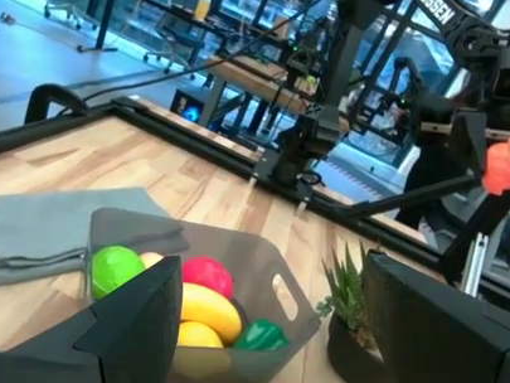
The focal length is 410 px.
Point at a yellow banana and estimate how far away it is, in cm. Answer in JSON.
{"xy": [209, 309], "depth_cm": 35.4}
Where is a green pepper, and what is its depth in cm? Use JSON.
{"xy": [262, 337], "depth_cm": 35.9}
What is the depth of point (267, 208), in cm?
72.5
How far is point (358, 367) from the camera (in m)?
0.41
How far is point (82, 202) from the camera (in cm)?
49.1
